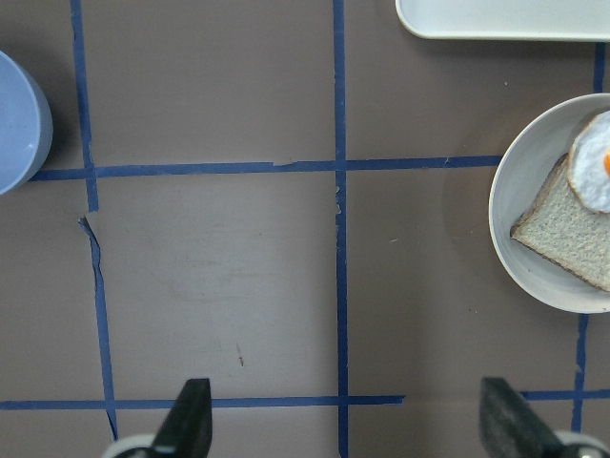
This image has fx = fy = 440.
From the viewpoint of this photo, the point at <527, 286> is 16.2 inches away.
Judging by eye, the point at <523, 373> is 17.7 inches from the camera.
The distance between the lens and the point at <437, 402> is 17.9 inches.
Between the point at <360, 19> and the point at <519, 428>, the lens is nearest to the point at <519, 428>.
